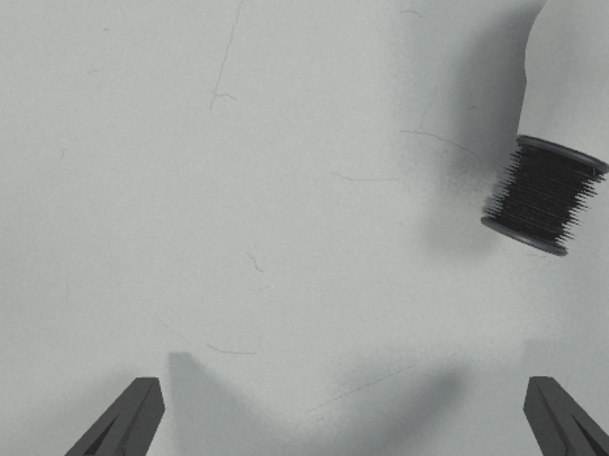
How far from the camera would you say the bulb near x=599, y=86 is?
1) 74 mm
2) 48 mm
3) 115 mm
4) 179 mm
1)
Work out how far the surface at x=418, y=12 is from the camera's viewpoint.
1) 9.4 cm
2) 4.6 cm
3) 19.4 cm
1)
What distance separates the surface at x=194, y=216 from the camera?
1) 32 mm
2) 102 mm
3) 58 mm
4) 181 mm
2)
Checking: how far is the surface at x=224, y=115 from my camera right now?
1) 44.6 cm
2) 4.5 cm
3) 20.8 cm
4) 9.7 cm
4)
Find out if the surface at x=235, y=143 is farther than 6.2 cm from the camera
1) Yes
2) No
1)
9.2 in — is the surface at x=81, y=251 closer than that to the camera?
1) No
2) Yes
2)
